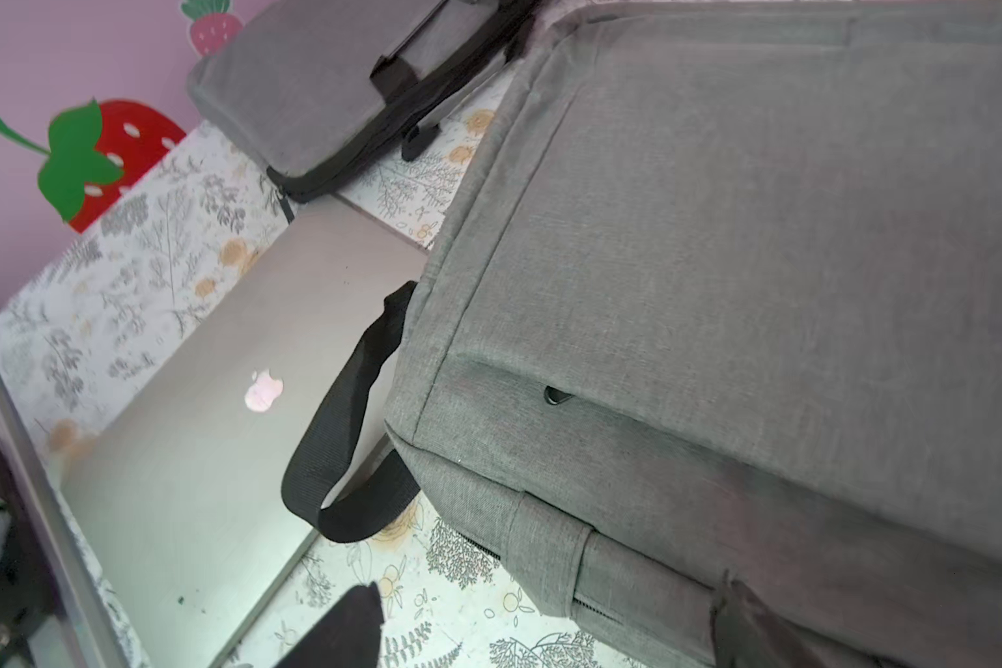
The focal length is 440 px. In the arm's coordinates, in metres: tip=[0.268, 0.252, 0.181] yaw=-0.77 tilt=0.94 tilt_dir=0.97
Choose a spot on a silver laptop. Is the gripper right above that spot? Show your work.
Silver laptop: at (192, 532)
Going straight down, the gripper lands at: (592, 608)
Offset right in the picture ≈ -0.288 m
Offset up in the picture ≈ 0.038 m
Picture right, in the arm's axes = (cos(yaw), sin(yaw)) = (cos(-0.77), sin(-0.77)) = (0.718, -0.696)
Picture up, in the arm's axes = (-sin(yaw), cos(yaw)) = (0.696, 0.718)
Move = offset right × picture right + offset up × picture up = -0.288 × (0.718, -0.696) + 0.038 × (0.696, 0.718) = (-0.180, 0.228) m
Goal = tip + move = (0.268, 0.252) + (-0.180, 0.228) = (0.088, 0.480) m
Length of the move = √((-0.180)² + 0.228²) = 0.290 m
Lined up (within 0.02 m)? 0.290 ≥ 0.02, so no
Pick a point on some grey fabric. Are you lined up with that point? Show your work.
Grey fabric: at (808, 231)
Going straight down, the gripper lands at: (592, 608)
Offset right in the picture ≈ 0.104 m
Offset up in the picture ≈ 0.141 m
Picture right, in the arm's axes = (cos(yaw), sin(yaw)) = (cos(-0.77), sin(-0.77)) = (0.718, -0.696)
Picture up, in the arm's axes = (-sin(yaw), cos(yaw)) = (0.696, 0.718)
Move = offset right × picture right + offset up × picture up = 0.104 × (0.718, -0.696) + 0.141 × (0.696, 0.718) = (0.173, 0.029) m
Goal = tip + move = (0.268, 0.252) + (0.173, 0.029) = (0.441, 0.281) m
Length of the move = √(0.173² + 0.029²) = 0.175 m
Lined up (within 0.02 m)? 0.175 ≥ 0.02, so no
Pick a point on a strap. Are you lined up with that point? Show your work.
Strap: at (357, 515)
Going straight down, the gripper lands at: (592, 608)
Offset right in the picture ≈ -0.153 m
Offset up in the picture ≈ 0.045 m
Picture right, in the arm's axes = (cos(yaw), sin(yaw)) = (cos(-0.77), sin(-0.77)) = (0.718, -0.696)
Picture up, in the arm's axes = (-sin(yaw), cos(yaw)) = (0.696, 0.718)
Move = offset right × picture right + offset up × picture up = -0.153 × (0.718, -0.696) + 0.045 × (0.696, 0.718) = (-0.079, 0.139) m
Goal = tip + move = (0.268, 0.252) + (-0.079, 0.139) = (0.189, 0.391) m
Length of the move = √((-0.079)² + 0.139²) = 0.160 m
Lined up (within 0.02 m)? 0.160 ≥ 0.02, so no
